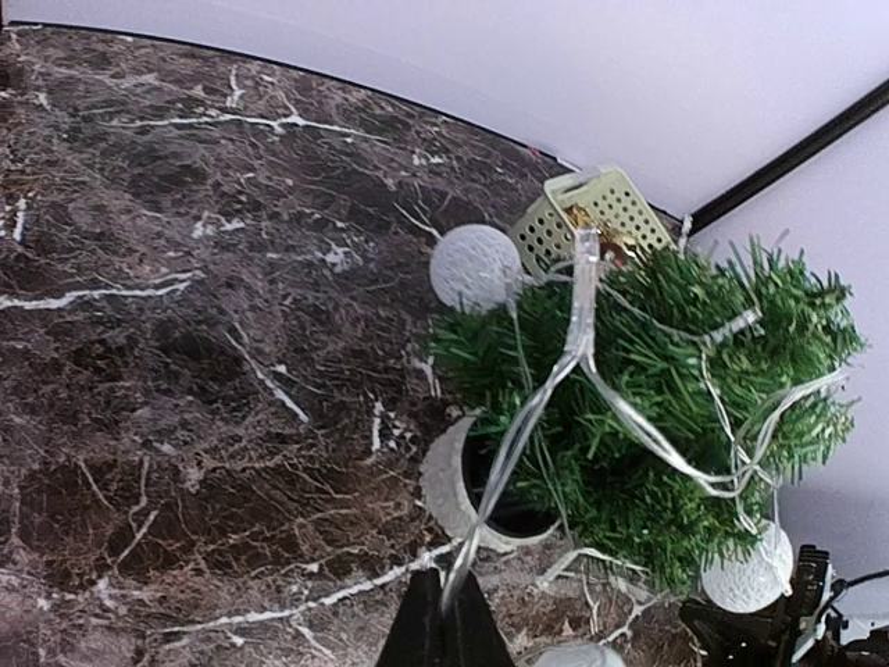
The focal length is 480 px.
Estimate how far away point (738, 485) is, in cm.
15.9
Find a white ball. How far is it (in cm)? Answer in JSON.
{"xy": [477, 260], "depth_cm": 24.6}
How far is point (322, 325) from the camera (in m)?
0.358
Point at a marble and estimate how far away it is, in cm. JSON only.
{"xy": [224, 410], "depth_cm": 29.4}
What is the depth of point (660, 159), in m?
0.711
